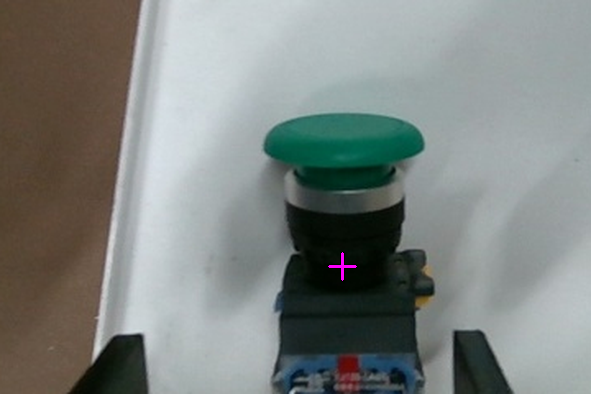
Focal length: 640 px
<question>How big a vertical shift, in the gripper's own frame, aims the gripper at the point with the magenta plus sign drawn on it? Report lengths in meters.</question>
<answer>up: 0.016 metres</answer>
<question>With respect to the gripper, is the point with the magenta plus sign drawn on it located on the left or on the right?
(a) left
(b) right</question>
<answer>b</answer>
